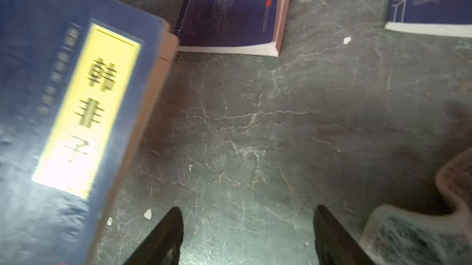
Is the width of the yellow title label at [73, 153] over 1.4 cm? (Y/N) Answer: Y.
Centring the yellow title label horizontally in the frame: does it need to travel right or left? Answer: Right.
